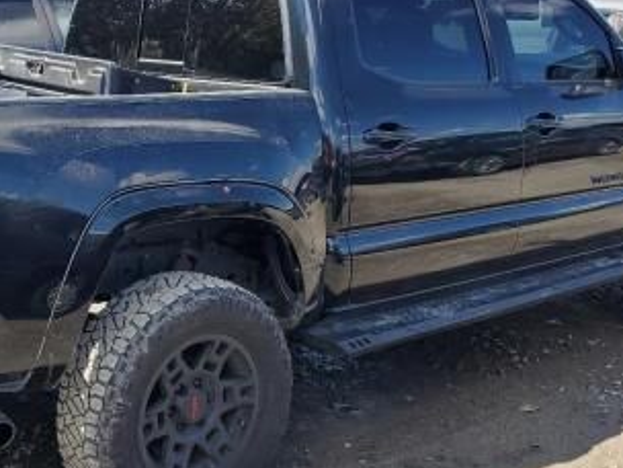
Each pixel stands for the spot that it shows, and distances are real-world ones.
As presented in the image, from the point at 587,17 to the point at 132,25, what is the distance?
89.7 inches

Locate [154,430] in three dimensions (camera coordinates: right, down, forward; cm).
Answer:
(-52, 65, 332)

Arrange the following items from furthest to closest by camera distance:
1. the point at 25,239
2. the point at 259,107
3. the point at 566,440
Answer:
the point at 566,440
the point at 259,107
the point at 25,239

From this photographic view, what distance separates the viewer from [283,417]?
12.0 feet

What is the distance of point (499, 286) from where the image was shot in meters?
4.70

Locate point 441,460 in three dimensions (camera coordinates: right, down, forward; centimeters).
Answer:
(52, 91, 417)

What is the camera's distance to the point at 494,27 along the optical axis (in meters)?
4.59

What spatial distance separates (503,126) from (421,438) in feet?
4.55

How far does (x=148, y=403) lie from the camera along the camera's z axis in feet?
10.8

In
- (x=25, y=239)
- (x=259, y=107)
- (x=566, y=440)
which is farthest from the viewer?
(x=566, y=440)

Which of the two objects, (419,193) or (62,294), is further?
(419,193)

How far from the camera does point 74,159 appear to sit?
301 centimetres

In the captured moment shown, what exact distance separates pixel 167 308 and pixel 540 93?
7.56ft

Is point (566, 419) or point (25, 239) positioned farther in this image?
point (566, 419)

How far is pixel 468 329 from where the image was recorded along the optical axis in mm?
5718

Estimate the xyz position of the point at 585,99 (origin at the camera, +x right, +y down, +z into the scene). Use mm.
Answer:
(1294, -642, 4996)

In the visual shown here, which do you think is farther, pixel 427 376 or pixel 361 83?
pixel 427 376

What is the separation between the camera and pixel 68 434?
3182mm

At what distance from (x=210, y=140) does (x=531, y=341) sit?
288 cm

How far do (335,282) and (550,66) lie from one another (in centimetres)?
171

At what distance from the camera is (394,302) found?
13.9 feet

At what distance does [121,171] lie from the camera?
10.2 feet

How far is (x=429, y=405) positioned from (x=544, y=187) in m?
1.13
